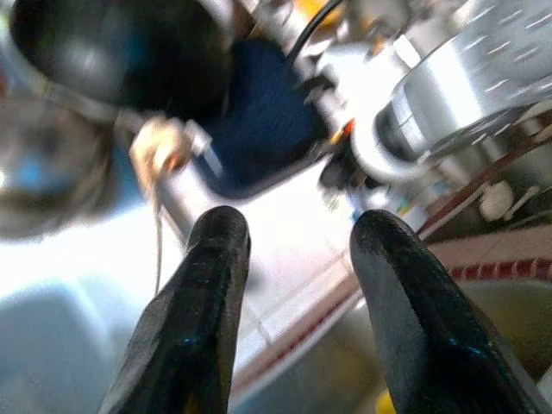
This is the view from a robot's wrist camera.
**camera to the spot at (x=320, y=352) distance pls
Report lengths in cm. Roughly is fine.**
48 cm

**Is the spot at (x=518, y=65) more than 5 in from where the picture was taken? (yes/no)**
yes

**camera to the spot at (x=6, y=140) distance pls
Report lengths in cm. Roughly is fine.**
39 cm

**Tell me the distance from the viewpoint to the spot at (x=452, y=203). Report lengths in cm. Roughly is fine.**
64 cm

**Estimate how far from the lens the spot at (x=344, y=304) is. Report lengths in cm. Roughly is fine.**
51 cm

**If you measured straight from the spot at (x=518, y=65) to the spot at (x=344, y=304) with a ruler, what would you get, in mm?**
401 mm

